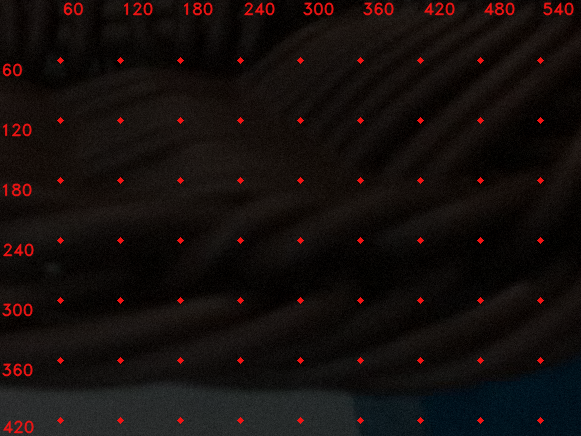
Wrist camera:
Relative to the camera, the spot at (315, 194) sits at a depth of 8.8 centimeters.
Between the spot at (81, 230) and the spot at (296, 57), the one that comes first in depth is the spot at (81, 230).
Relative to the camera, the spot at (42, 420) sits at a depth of 14.4 centimeters.
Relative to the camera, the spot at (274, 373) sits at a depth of 8.6 centimeters.
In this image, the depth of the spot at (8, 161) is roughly 9.7 centimeters.
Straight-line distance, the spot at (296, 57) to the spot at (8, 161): 4.2 centimeters.
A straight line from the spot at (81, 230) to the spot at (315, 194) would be 1.8 centimeters long.
